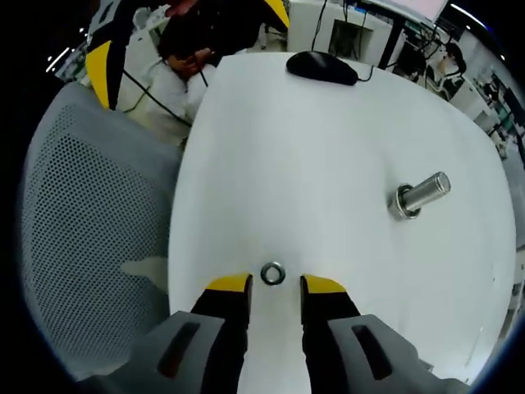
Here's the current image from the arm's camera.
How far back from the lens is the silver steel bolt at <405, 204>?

12.3 centimeters.

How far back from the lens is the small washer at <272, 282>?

12.8 centimeters.

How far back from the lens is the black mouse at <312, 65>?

18.9 centimeters.

